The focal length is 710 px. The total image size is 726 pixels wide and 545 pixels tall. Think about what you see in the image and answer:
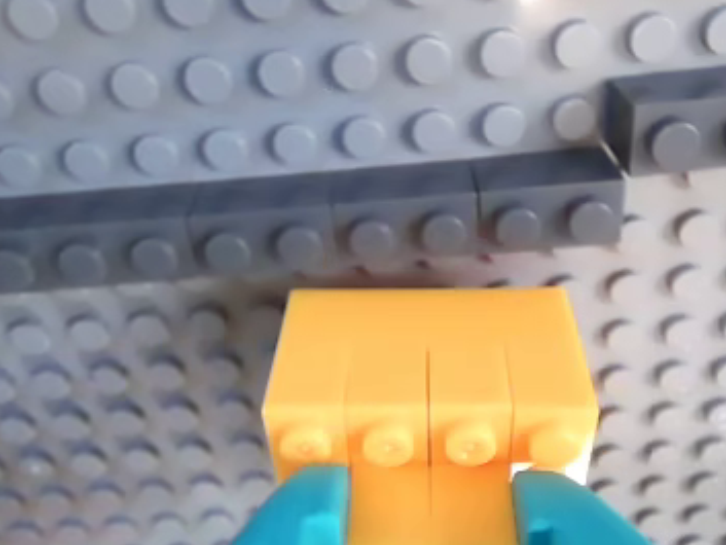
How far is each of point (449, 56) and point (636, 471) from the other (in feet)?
0.229

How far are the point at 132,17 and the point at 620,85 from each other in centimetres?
4.9

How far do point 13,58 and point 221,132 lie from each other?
2.1 centimetres

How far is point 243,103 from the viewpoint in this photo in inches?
3.03

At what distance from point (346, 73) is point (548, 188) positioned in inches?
0.93

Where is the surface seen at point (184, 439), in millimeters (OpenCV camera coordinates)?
(-26, 24, 103)

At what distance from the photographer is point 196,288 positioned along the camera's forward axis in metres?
0.089

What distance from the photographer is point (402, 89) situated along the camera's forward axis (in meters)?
0.076

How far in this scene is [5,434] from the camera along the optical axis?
10.1 centimetres

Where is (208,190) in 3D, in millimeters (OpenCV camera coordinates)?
(-17, -9, 80)

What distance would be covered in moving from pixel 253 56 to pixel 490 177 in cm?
2.7

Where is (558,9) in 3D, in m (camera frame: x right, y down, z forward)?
(0.019, -0.026, 0.072)

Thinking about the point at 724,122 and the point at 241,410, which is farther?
the point at 241,410

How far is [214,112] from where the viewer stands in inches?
3.05

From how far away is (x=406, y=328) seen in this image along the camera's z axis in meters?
0.072

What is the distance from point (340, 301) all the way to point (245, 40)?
28mm

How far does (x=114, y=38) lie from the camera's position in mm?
74

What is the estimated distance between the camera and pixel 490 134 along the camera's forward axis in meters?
0.077

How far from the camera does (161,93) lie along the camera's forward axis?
7.7 cm
